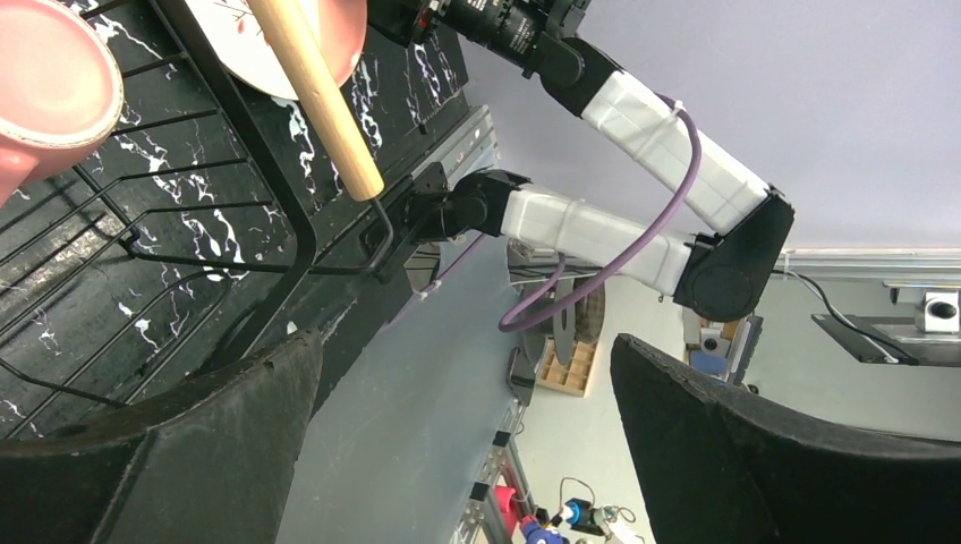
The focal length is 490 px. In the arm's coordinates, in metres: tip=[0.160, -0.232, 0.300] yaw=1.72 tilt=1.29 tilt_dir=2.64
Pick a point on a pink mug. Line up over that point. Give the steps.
Pink mug: pixel (61, 82)
Going straight down, the gripper lands at: (8, 304)
Error right in the image ≈ -0.033 m, ignoring height (the point only appears right of the landing spot because of the viewpoint)
Error up in the image ≈ 0.092 m
Image right, in the arm's axes = (cos(yaw), sin(yaw)) = (cos(1.72), sin(1.72)) = (-0.149, 0.989)
Image up, in the arm's axes = (-sin(yaw), cos(yaw)) = (-0.989, -0.149)
Move = error right * image right + error up * image up = -0.033 * (-0.149, 0.989) + 0.092 * (-0.989, -0.149) = (-0.086, -0.046) m
New position = tip + move = (0.160, -0.232) + (-0.086, -0.046) = (0.074, -0.278) m
Distance to move = sqrt((-0.086)^2 + (-0.046)^2) = 0.098 m
Lined up before the move (within 0.02 m)? 0.098 >= 0.02, so no
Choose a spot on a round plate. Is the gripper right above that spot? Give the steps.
Round plate: pixel (248, 50)
Going straight down, the gripper lands at: (8, 304)
Error right in the image ≈ 0.130 m
Error up in the image ≈ 0.189 m
Image right, in the arm's axes = (cos(yaw), sin(yaw)) = (cos(1.72), sin(1.72)) = (-0.149, 0.989)
Image up, in the arm's axes = (-sin(yaw), cos(yaw)) = (-0.989, -0.149)
Move = error right * image right + error up * image up = 0.130 * (-0.149, 0.989) + 0.189 * (-0.989, -0.149) = (-0.206, 0.100) m
New position = tip + move = (0.160, -0.232) + (-0.206, 0.100) = (-0.046, -0.132) m
Distance to move = sqrt((-0.206)^2 + 0.100^2) = 0.229 m
Lined up (within 0.02 m)? 0.229 >= 0.02, so no
